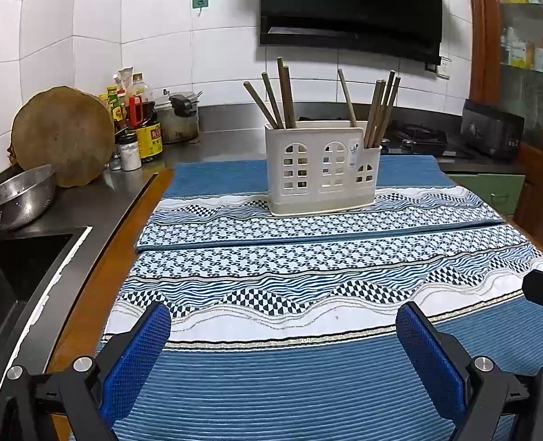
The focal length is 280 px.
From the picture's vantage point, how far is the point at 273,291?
31.2cm

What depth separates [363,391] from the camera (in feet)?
0.655

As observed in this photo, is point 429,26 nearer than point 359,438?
No

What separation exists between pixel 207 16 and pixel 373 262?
1191mm

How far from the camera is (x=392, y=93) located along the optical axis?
358 millimetres

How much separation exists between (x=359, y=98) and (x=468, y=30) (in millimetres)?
872

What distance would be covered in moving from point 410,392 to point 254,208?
1.223ft

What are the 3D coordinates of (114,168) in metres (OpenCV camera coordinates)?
(-0.504, -0.167, 0.795)

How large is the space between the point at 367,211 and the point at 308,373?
0.322 m

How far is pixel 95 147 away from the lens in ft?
2.138

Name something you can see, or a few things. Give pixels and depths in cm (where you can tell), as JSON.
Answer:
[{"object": "round wooden board", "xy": [63, 135], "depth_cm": 60.8}, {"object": "blue patterned cloth", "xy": [303, 386], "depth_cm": 21.0}, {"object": "steel colander", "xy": [18, 201]}, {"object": "white plastic utensil holder", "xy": [322, 168], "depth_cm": 43.0}]

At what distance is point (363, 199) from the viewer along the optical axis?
0.481 metres

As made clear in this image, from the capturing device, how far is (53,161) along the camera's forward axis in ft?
2.075

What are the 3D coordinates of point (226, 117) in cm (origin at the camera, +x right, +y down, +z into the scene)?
(-20.0, -45.5, 117.9)

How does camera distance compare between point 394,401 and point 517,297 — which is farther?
point 517,297

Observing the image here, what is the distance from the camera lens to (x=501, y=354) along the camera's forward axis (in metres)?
0.197

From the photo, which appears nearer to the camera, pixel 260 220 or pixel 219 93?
pixel 260 220

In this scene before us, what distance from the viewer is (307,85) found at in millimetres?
1167
